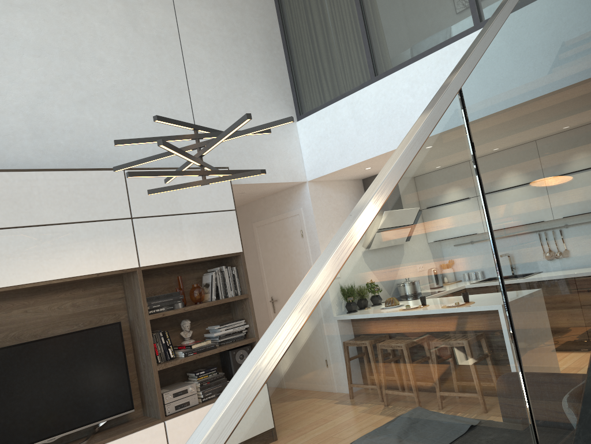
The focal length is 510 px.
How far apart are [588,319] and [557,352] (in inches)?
7.8

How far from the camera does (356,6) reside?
514cm

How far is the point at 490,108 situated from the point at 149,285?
3.78 metres

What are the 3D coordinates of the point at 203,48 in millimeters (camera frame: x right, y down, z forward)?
(-940, -1766, 5228)

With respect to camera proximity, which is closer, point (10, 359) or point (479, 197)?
point (479, 197)

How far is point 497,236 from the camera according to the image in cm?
97

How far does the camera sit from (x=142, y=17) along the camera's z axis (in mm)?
4828

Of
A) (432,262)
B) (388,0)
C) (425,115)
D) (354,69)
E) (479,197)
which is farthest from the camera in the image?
(354,69)

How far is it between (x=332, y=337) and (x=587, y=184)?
102 cm

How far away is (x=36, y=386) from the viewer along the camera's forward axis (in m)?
3.54

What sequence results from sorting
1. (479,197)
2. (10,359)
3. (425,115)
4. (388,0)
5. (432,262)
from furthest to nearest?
1. (388,0)
2. (10,359)
3. (479,197)
4. (425,115)
5. (432,262)

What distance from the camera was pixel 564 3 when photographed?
4.89 feet

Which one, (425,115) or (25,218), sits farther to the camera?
(25,218)

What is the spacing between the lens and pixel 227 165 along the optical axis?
16.9 ft

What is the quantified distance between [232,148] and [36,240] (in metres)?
2.23

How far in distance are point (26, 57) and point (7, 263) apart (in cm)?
173

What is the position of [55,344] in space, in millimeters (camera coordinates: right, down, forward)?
(-1724, 875, 3670)

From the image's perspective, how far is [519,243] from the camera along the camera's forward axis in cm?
102

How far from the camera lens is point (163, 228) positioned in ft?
13.7

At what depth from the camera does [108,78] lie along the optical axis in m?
4.48

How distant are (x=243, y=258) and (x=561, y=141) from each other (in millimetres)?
3615

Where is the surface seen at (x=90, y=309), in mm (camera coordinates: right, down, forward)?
(-1605, 684, 4003)
